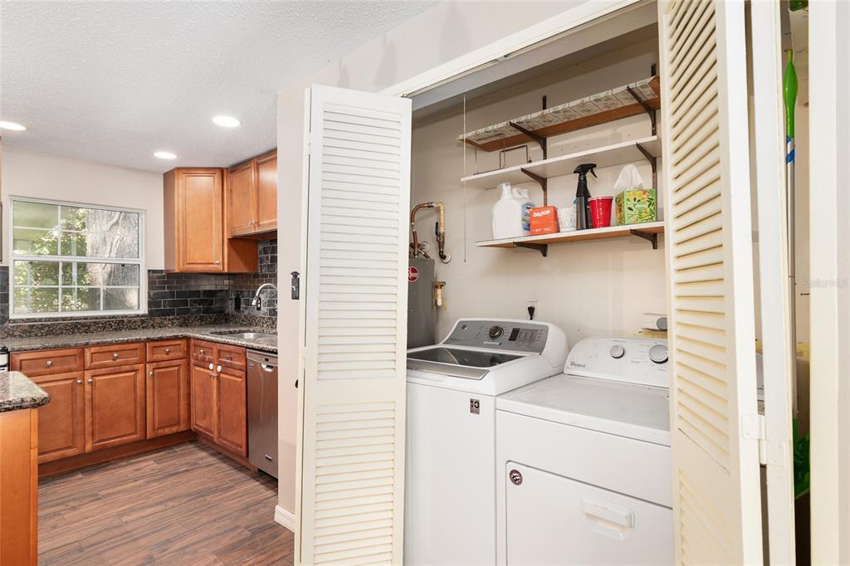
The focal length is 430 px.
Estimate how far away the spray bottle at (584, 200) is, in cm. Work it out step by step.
Edge pixels: (585, 163), (585, 229)
True span ≈ 26.7 cm
Span in pixels = 229 - 163 = 66 px
Distance = focal length × true span / span in pixels = 430 × 26.7 / 66 = 174.0 cm
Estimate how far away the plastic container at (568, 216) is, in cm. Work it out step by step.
Edge pixels: (572, 202), (572, 231)
True span ≈ 12.0 cm
Span in pixels = 231 - 202 = 29 px
Distance = focal length × true span / span in pixels = 430 × 12.0 / 29 = 177.9 cm
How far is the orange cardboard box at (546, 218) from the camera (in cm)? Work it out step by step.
Edge pixels: (529, 220), (558, 220)
True span ≈ 12.9 cm
Span in pixels = 558 - 529 = 29 px
Distance = focal length × true span / span in pixels = 430 × 12.9 / 29 = 191.3 cm
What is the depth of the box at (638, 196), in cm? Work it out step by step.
Edge pixels: (633, 164), (633, 224)
True span ≈ 23.0 cm
Span in pixels = 224 - 164 = 60 px
Distance = focal length × true span / span in pixels = 430 × 23.0 / 60 = 164.8 cm
